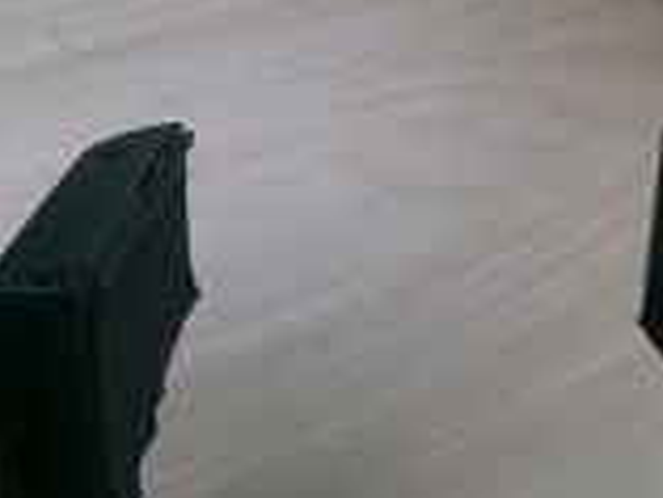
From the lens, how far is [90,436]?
7.1 centimetres

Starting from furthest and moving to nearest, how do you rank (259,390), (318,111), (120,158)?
(318,111)
(259,390)
(120,158)

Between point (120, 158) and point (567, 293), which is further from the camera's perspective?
point (567, 293)

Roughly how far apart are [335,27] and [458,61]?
0.083 feet

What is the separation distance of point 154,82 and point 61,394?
0.106 metres

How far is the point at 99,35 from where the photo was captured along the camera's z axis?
0.169 metres

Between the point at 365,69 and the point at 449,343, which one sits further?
the point at 365,69

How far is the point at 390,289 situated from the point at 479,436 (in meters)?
0.028

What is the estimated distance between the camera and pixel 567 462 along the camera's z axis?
0.148 meters

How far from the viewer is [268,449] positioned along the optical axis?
0.464 feet

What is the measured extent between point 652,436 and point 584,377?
14 millimetres

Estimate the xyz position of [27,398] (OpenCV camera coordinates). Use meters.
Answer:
(-0.023, 0.011, 0.071)

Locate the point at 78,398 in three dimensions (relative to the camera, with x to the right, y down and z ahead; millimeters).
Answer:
(-19, 11, 70)

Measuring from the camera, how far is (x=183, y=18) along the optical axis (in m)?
0.174

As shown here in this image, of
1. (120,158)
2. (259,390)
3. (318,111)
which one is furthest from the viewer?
(318,111)

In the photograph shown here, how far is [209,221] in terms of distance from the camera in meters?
0.156

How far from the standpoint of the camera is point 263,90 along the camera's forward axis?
170mm

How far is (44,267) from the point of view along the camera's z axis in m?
0.070

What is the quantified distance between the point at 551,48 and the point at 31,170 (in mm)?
104

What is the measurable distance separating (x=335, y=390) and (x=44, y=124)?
68 mm

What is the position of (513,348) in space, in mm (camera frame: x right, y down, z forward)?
(30, 16, 155)

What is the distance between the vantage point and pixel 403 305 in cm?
15.5

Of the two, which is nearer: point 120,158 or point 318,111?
point 120,158
